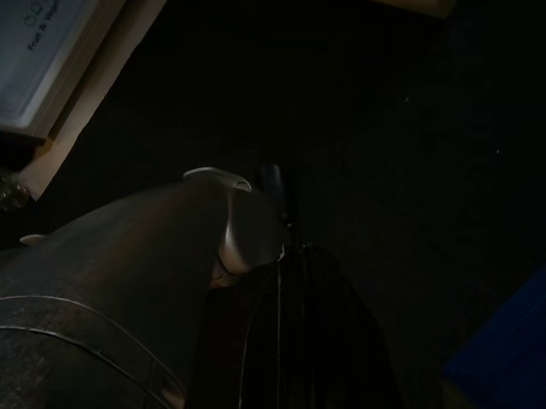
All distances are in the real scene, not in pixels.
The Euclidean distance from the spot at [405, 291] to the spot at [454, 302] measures 3 inches.
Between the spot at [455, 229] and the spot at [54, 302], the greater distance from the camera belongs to the spot at [455, 229].
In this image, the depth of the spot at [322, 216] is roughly 24 inches.
